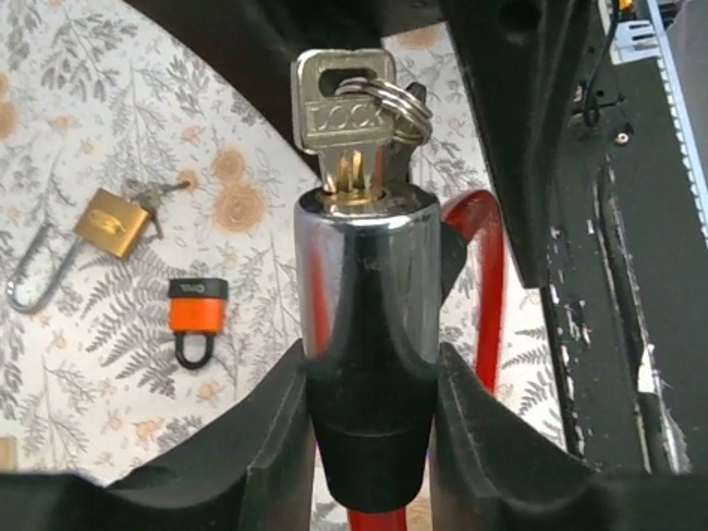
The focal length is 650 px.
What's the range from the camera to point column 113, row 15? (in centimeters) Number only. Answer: 63.1
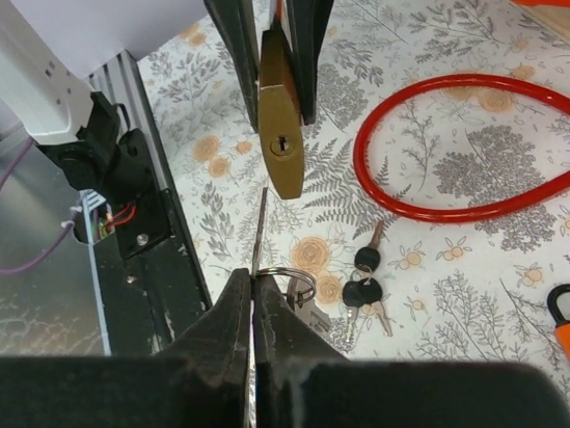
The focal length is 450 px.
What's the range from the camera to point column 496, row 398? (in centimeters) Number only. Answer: 3.3
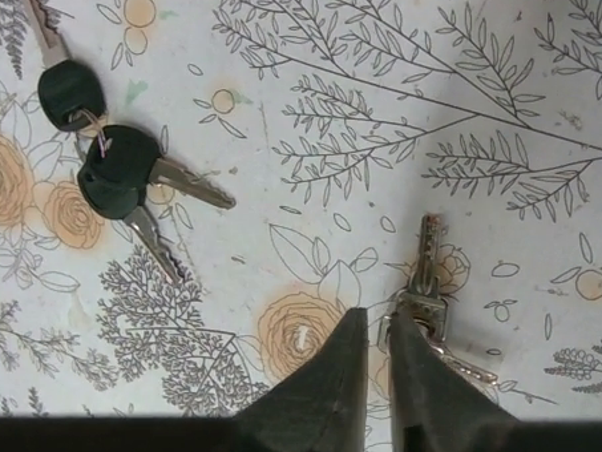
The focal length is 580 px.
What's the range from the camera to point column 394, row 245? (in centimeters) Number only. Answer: 18.4
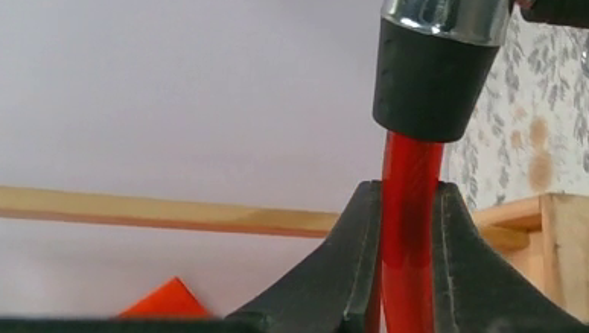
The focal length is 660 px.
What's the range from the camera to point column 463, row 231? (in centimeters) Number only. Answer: 10.8
